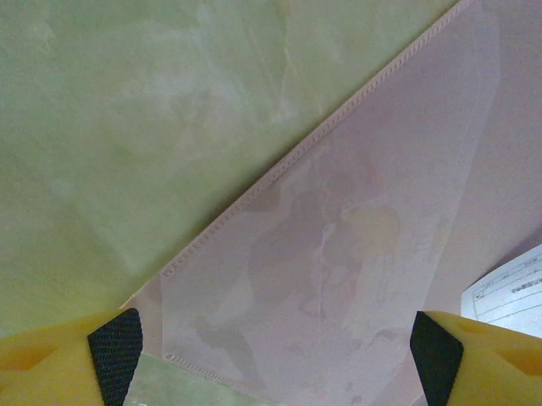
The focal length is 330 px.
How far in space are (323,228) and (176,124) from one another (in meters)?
0.066

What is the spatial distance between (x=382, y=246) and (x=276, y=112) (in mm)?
84

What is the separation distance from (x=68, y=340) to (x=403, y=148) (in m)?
0.118

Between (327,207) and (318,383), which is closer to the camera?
(327,207)

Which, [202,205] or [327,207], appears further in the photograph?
[327,207]

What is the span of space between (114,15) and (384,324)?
0.182m

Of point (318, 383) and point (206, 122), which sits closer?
point (206, 122)

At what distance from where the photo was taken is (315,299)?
0.140 metres

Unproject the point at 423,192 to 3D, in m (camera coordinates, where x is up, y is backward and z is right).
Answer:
(0.004, -0.142, 0.066)

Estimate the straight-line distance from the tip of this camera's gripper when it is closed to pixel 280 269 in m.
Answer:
0.027

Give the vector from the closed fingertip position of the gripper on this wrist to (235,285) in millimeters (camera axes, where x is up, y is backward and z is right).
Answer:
(1, -20, -13)

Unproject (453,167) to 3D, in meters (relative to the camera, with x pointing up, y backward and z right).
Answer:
(0.016, -0.144, 0.079)

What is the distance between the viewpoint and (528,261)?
0.681ft

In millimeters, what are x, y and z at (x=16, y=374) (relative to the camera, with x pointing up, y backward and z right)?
(-30, -58, -45)

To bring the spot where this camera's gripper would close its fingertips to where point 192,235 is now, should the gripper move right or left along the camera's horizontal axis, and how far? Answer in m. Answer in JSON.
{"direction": "left", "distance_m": 0.024}

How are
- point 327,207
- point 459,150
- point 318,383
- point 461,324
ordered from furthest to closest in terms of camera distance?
point 318,383, point 459,150, point 327,207, point 461,324

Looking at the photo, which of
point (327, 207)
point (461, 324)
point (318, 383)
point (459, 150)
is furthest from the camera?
point (318, 383)

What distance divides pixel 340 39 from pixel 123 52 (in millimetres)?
56

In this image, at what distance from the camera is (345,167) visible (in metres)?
0.114

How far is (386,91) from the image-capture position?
0.107 meters

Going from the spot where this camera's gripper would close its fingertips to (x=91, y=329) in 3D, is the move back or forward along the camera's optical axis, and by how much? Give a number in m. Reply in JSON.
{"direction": "back", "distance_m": 0.020}

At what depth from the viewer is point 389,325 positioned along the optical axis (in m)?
0.184

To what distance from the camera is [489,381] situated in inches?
2.40

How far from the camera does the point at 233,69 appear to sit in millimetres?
81

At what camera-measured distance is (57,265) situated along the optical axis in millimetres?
83

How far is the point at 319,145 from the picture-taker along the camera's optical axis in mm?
104

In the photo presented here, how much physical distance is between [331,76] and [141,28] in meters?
0.051
